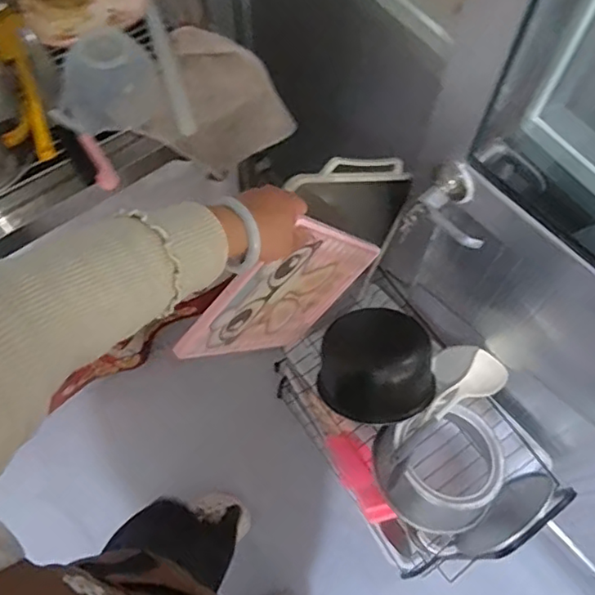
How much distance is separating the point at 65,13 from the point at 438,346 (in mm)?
846

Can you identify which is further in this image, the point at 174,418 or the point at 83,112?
the point at 174,418

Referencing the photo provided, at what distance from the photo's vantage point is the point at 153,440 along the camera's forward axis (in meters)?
1.44

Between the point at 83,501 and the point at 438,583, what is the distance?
33.18 inches

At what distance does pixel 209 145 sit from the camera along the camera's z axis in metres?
0.97

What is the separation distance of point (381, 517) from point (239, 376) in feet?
1.81

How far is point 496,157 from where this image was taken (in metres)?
0.78

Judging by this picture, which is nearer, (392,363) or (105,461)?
(392,363)

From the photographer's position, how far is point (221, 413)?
1468 millimetres

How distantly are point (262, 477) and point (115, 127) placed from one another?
2.877 ft

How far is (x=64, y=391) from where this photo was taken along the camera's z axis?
4.443 ft

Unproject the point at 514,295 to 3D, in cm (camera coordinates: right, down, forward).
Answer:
(34.0, -0.3, 90.9)

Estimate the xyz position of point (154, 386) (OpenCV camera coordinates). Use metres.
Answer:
(-0.365, 0.227, 1.475)

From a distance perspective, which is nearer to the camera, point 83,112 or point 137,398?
point 83,112

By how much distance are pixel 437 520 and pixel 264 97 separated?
735mm

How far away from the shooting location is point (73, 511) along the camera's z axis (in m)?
1.35

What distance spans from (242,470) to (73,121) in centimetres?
89.3

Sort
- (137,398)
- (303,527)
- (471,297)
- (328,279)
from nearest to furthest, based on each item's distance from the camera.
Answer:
(328,279) → (471,297) → (303,527) → (137,398)

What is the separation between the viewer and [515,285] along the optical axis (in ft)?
2.96

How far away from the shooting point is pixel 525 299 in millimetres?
903

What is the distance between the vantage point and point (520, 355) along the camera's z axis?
37.91 inches

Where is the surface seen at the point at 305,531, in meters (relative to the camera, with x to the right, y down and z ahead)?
(0.017, 0.523, 1.296)

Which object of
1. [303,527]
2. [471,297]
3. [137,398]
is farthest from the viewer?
[137,398]
